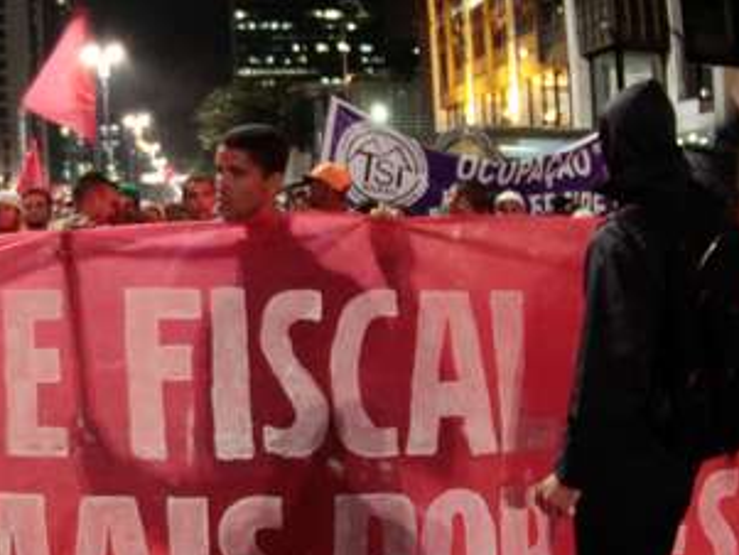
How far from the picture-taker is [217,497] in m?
3.43

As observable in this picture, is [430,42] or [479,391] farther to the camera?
[430,42]

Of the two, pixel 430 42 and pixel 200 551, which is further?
pixel 430 42

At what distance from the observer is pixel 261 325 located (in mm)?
3489

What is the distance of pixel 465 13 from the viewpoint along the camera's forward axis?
7211 centimetres

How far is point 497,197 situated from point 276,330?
7445 millimetres

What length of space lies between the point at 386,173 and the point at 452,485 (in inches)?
252

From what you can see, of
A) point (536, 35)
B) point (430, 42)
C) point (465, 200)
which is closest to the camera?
point (465, 200)

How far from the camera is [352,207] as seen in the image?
10110 millimetres

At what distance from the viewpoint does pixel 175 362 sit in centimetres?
347

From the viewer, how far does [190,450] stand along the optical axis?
3441 mm

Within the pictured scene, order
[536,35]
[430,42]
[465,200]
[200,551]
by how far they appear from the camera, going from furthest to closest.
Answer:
[430,42], [536,35], [465,200], [200,551]

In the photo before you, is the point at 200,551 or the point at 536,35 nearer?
the point at 200,551

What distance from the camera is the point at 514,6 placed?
63066 mm

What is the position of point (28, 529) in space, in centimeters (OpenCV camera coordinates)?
(-138, 103, 337)

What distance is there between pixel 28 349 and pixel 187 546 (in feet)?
3.37

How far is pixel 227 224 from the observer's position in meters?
3.60

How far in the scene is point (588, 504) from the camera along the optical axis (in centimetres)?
307

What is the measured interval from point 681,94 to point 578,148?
3601cm

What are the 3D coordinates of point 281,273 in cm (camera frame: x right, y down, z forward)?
(-36, -1, 352)

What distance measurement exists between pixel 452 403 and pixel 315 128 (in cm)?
6915

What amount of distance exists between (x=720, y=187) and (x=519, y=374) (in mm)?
998

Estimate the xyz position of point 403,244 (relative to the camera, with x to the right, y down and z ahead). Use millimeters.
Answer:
(111, -128, 3693)
